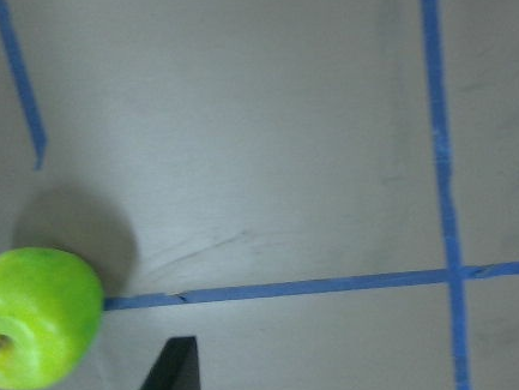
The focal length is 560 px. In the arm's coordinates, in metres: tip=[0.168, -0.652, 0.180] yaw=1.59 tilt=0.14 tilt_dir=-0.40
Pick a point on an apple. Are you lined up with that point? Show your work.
Apple: at (24, 315)
Where the gripper would land: (360, 171)
Gap right in the image: about -0.185 m
Gap up in the image: about -0.064 m
Image right, in the arm's axes = (cos(yaw), sin(yaw)) = (cos(1.59), sin(1.59)) = (-0.019, 1.000)
Image up, in the arm's axes = (-sin(yaw), cos(yaw)) = (-1.000, -0.019)
Move = gap right * image right + gap up * image up = -0.185 * (-0.019, 1.000) + (-0.064) * (-1.000, -0.019) = (0.068, -0.184) m
Target = tip + move = (0.168, -0.652) + (0.068, -0.184) = (0.236, -0.836) m
Distance to move = sqrt(0.068^2 + (-0.184)^2) = 0.196 m
Lined up (within 0.02 m)? 0.196 >= 0.02, so no
